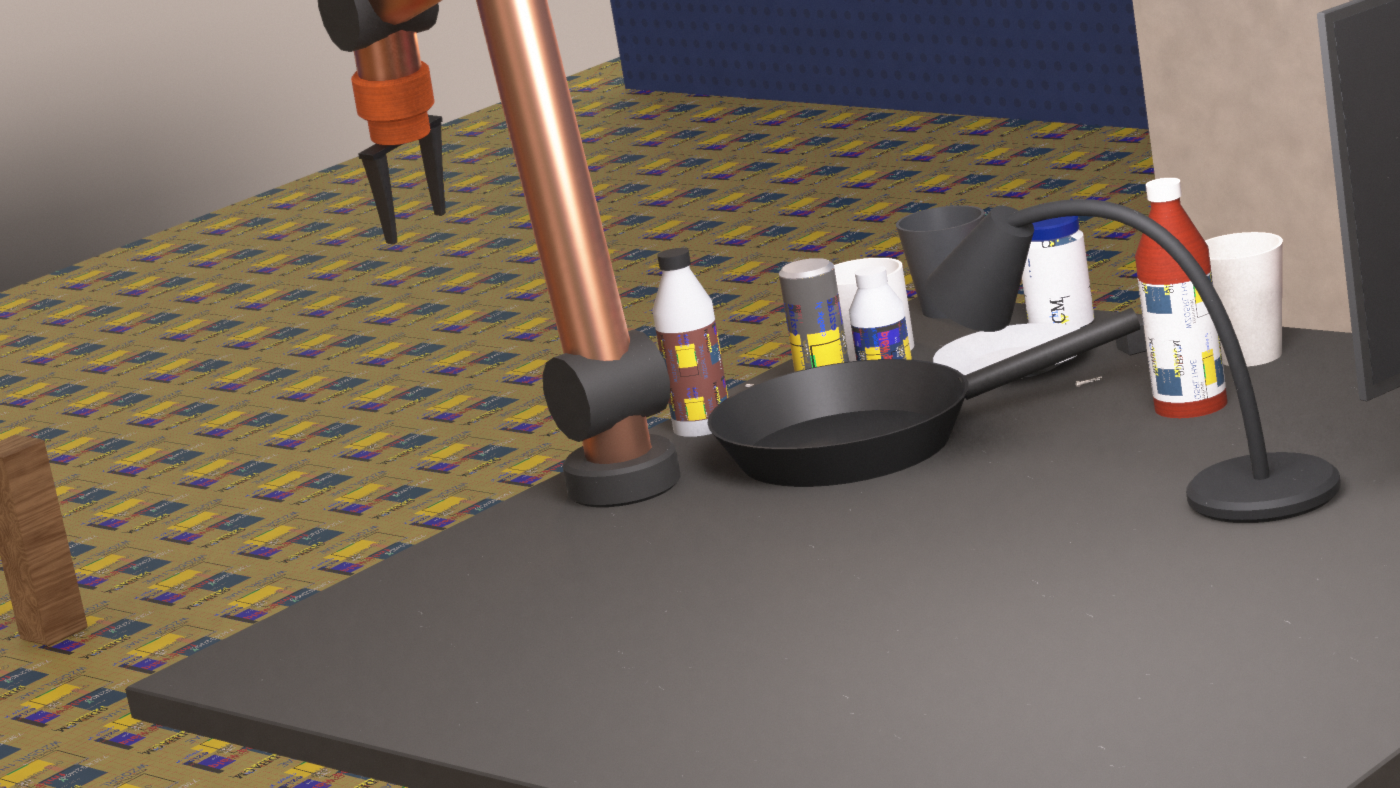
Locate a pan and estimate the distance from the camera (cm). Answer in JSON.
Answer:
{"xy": [872, 411], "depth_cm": 316.1}

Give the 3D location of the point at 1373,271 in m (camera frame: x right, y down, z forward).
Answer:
(0.531, -0.097, 2.666)

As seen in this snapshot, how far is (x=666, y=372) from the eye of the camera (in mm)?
3038

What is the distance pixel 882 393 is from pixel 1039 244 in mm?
241

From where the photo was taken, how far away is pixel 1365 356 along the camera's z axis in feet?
8.78

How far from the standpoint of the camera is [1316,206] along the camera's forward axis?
5773 millimetres

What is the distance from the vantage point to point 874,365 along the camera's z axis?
317.2 centimetres

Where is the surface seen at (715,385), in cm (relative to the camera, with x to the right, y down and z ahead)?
(1.5, -0.8, 318.2)

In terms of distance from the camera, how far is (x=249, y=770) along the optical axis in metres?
4.83

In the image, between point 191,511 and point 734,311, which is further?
point 734,311

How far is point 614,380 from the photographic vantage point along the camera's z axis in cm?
301.1

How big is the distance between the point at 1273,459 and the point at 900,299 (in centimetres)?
50.2

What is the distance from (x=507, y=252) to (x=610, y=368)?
4.40 m

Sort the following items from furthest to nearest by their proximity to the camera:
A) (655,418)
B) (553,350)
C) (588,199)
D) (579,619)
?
(553,350) → (655,418) → (588,199) → (579,619)

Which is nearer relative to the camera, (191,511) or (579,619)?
(579,619)

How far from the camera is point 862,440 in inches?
116.41

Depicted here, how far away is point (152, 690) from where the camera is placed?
2787mm

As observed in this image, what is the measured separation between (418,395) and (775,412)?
11.043 ft
